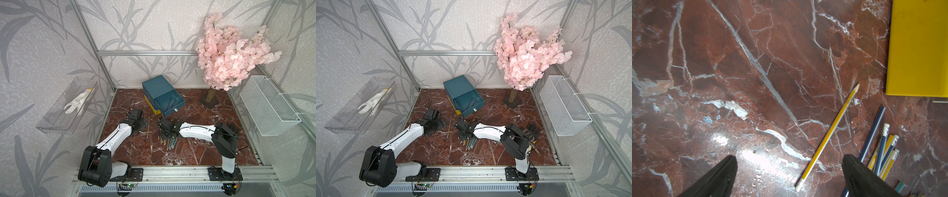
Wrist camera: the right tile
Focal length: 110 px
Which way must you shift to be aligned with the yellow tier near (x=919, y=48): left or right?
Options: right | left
right
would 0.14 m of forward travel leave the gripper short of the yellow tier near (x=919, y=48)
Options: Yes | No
No
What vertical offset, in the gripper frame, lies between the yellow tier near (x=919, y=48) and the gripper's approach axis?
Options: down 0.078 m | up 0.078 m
up 0.078 m
